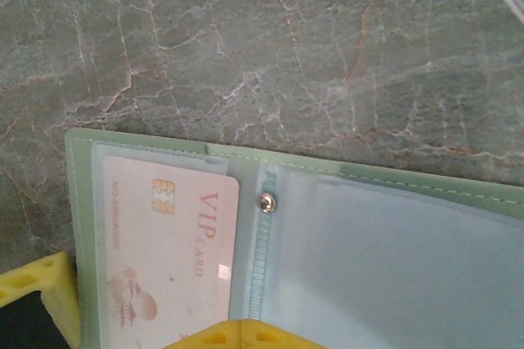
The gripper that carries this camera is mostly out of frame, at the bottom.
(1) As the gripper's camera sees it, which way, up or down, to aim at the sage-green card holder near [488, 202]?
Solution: Up.
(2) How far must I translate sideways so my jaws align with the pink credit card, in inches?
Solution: 1.2 inches left.
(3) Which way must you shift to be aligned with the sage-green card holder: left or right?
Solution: Right.
